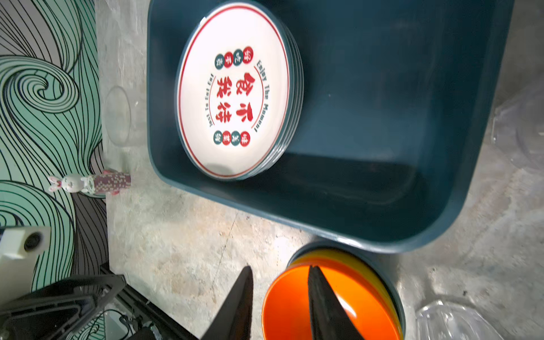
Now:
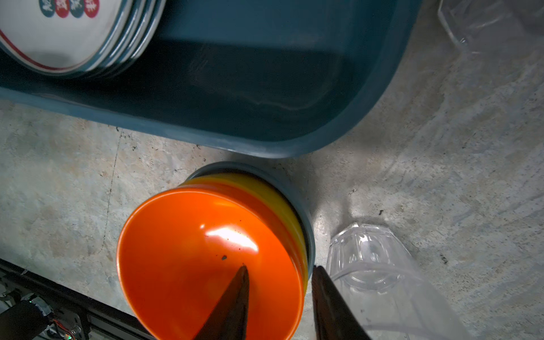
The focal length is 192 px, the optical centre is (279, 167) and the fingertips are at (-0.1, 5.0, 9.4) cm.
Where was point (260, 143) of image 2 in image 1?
[365, 241]
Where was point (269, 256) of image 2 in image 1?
[369, 322]
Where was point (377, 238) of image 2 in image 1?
[465, 319]
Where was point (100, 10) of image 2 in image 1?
[250, 143]
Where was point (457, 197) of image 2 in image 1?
out of view
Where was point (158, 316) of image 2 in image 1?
out of view
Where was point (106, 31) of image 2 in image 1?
[259, 158]
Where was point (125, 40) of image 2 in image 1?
[267, 161]
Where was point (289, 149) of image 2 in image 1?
[389, 247]
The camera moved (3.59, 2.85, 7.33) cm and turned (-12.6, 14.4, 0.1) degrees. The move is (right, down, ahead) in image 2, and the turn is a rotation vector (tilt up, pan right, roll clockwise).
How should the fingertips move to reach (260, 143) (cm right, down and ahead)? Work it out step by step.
In image 1: (365, 241)
Lens distortion: small
With the camera's turn undone = (365, 241) rotated by (12.6, -14.4, -0.1) degrees = (309, 192)
Shift in x = 309 - 260 = 49 px
Pixels from centre = 309 - 279 = 30 px
Depth = (focal length × move right - pixels from centre × move ahead) / shift = (192 × 3.59 - 30 × 7.33) / 49 = (689.28 - 219.9) / 49 = 469.38 / 49 = 9.6 cm
Right of the camera = (x - centre x) × depth / focal length = (260 - 279) × 9.6 / 192 = -1.0 cm
Down from the camera = (y - centre y) × depth / focal length = (143 - 167) × 9.6 / 192 = -1.2 cm
From the fingertips = (right, down, depth) - fingertips = (-1.0, -1.2, 9.6) - (-0.1, 5.0, 9.4) = (-0.9, -6.2, 0.2) cm
Would the fingertips close on that exact spot? no
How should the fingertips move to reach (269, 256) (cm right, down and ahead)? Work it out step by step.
In image 1: (369, 322)
Lens distortion: small
With the camera's turn undone = (369, 322) rotated by (12.6, -14.4, -0.1) degrees = (308, 254)
Shift in x = 308 - 269 = 39 px
Pixels from centre = 308 - 279 = 29 px
Depth = (focal length × move right - pixels from centre × move ahead) / shift = (192 × 3.59 - 29 × 7.33) / 39 = (689.28 - 212.57) / 39 = 476.71 / 39 = 12.2 cm
Right of the camera ≈ -0.7 cm
Down from the camera ≈ 5.3 cm
From the fingertips = (right, down, depth) - fingertips = (-0.7, 5.3, 12.2) - (-0.1, 5.0, 9.4) = (-0.6, 0.3, 2.8) cm
Would the fingertips close on that exact spot? no
